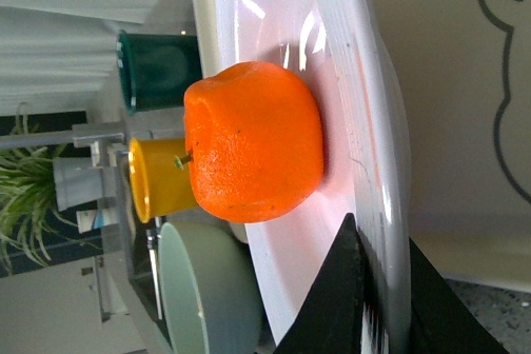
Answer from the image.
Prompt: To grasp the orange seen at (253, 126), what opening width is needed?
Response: The orange seen at (253, 126) measures 5.4 cm across.

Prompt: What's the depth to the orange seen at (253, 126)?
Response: Measured from the camera, the orange seen at (253, 126) is 15.4 cm away.

